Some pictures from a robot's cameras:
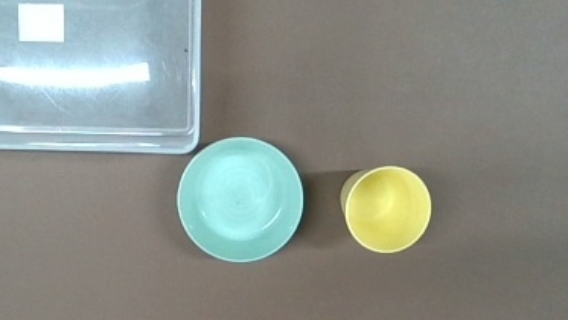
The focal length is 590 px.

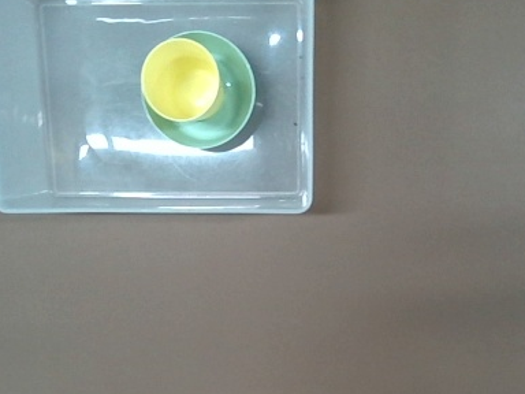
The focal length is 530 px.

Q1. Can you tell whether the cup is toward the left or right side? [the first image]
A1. right

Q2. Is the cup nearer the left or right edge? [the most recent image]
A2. left

